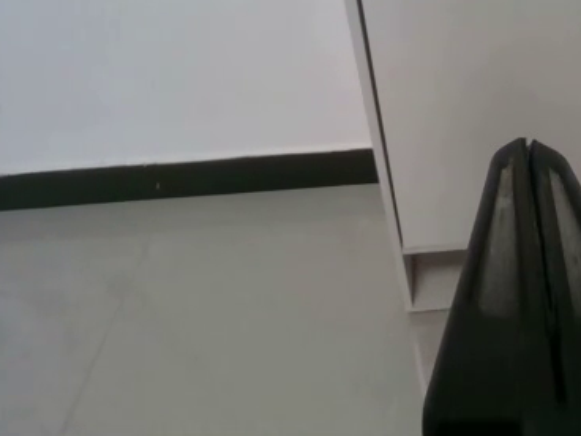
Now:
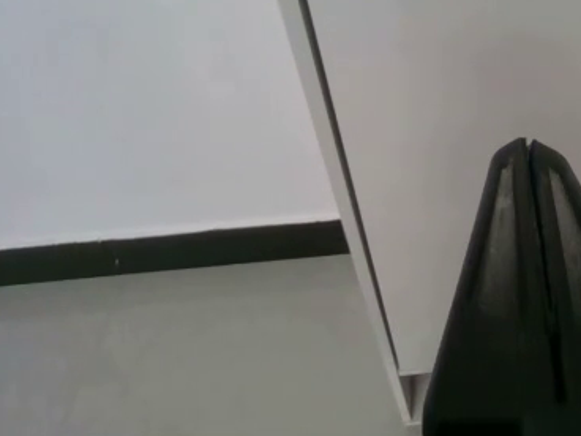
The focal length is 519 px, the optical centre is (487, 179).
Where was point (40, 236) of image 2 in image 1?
[94, 159]
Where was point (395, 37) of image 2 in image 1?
out of view
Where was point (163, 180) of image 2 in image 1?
[203, 108]
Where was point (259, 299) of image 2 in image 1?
[282, 217]
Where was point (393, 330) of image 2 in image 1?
[404, 194]
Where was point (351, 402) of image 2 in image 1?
[363, 296]
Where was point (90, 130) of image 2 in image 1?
[146, 58]
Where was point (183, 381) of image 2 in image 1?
[219, 280]
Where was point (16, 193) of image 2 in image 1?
[78, 117]
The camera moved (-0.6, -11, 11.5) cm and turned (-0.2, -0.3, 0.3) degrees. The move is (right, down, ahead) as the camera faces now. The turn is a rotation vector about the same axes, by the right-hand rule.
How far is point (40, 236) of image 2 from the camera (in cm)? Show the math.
In image 1: (94, 159)
Lens distortion: small
Without the rotation = (94, 159) rotated by (0.2, 0.3, -0.3) degrees = (98, 159)
Parallax in y = 159 − 236 = -77 px
Pixels from centre = 159 − 179 = -20 px
Depth = (focal length × move down − pixels from centre × move ahead) ÷ parallax = (519 × (-11) − (-20) × 11.5) ÷ (-77) = (-5709 − (-230)) ÷ (-77) = -5479 ÷ (-77) = 71.2 cm
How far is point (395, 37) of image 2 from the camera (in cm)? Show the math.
In image 1: out of view, so can't triangulate
Depth by eye ≈ 23.8 cm
